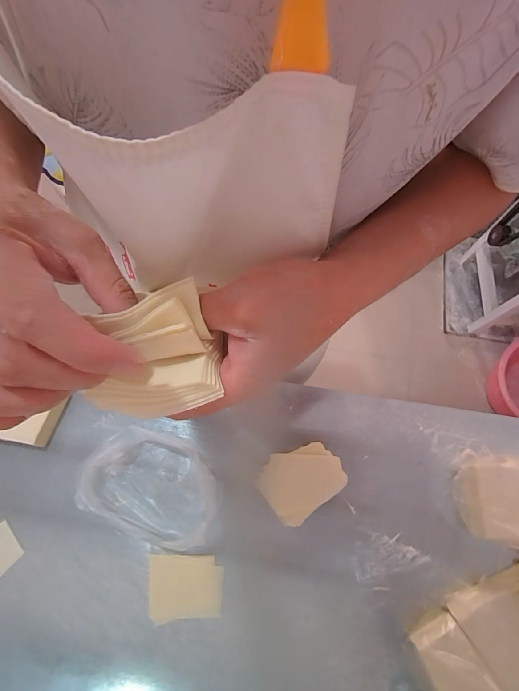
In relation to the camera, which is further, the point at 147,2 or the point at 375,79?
the point at 375,79

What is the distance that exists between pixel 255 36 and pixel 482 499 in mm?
613

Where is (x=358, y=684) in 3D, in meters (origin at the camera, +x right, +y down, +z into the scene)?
(0.140, 0.479, 0.440)

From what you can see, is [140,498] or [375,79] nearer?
[375,79]

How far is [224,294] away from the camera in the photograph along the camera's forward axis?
174mm

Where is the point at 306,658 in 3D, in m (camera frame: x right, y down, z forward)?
(0.069, 0.453, 0.451)

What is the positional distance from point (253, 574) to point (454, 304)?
148.2 centimetres

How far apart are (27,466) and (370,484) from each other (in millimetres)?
603

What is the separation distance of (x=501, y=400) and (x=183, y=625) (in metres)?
1.311

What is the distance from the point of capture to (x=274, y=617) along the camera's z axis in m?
0.470

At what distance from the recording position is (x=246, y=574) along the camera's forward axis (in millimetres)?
489

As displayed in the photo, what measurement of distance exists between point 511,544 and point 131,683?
1.949 feet

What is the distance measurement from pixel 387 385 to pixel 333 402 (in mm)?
986

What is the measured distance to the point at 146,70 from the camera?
0.146m

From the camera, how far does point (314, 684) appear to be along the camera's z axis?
439 mm

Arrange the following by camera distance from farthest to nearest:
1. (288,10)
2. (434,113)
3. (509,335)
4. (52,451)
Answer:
(509,335)
(52,451)
(434,113)
(288,10)

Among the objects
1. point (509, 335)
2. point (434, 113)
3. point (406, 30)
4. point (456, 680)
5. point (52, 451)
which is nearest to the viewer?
point (406, 30)

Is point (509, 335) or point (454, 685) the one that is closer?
point (454, 685)

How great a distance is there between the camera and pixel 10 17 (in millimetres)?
140

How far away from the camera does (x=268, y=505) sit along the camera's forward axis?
515 millimetres

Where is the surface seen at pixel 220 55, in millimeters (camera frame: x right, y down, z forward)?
(-17, -128, 137)

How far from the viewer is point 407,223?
8.98 inches

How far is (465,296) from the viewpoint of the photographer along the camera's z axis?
1.502 m
